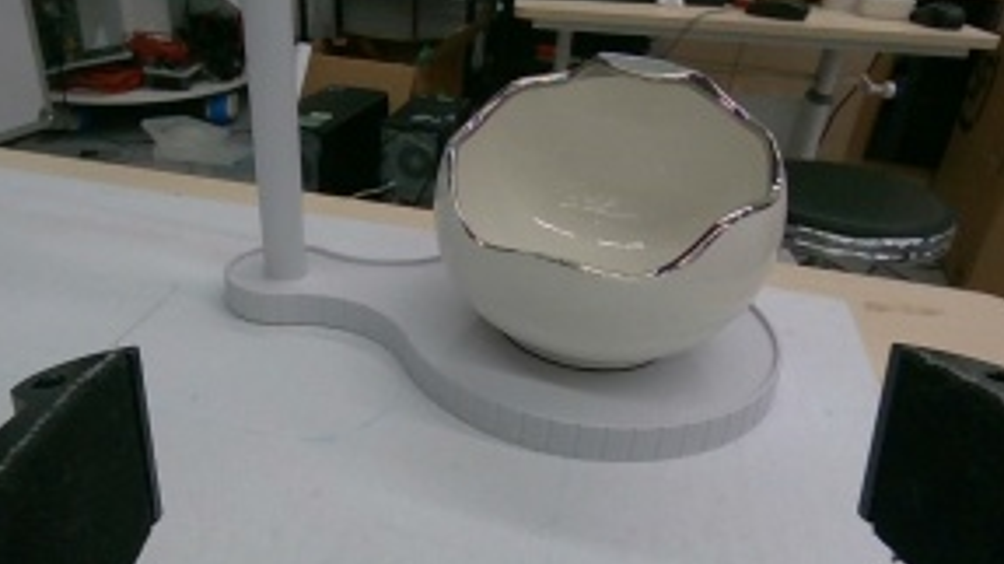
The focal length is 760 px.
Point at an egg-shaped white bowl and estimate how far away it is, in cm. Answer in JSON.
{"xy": [610, 204], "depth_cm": 32.8}
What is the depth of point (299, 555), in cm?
23.3
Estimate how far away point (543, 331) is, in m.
0.278
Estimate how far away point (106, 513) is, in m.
0.083
